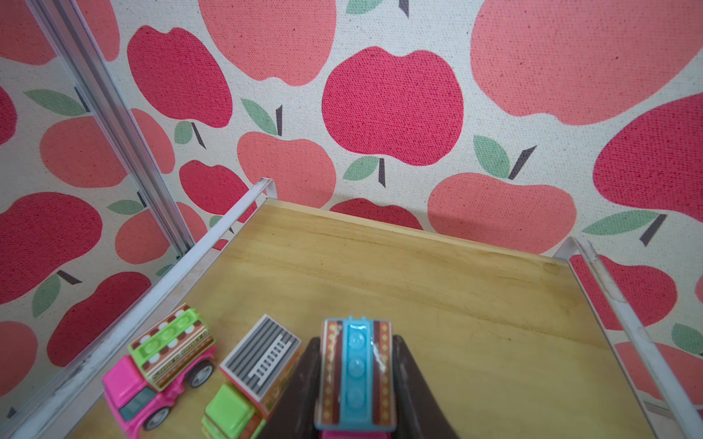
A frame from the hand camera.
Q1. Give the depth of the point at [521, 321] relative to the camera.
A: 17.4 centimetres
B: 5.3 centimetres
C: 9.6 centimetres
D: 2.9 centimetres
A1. A

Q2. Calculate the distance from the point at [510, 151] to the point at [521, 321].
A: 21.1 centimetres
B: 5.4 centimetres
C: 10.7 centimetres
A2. A

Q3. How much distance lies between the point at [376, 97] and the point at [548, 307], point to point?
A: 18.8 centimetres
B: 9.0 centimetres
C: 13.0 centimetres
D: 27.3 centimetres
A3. D

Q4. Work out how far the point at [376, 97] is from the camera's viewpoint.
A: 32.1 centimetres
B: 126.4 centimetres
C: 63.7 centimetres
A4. A

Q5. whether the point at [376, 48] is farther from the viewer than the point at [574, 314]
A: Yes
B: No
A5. A

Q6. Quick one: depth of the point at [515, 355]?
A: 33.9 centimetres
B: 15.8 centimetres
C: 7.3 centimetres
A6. B

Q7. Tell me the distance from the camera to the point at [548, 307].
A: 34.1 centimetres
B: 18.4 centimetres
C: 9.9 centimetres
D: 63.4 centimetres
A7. B

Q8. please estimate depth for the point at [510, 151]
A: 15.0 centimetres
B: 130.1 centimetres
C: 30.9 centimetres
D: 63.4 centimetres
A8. C

